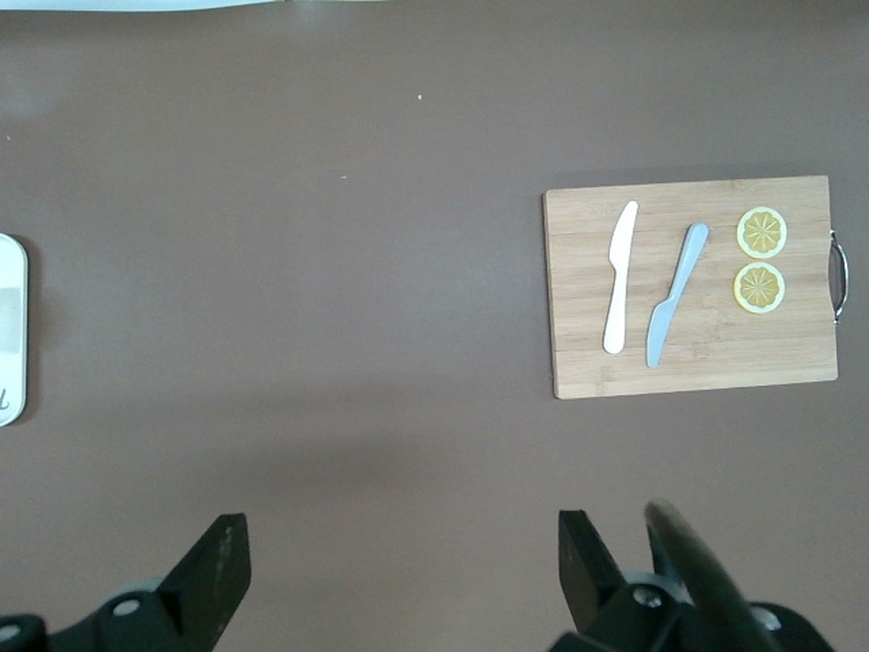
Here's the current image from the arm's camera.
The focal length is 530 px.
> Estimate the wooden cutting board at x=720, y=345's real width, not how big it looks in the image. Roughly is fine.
~32 cm
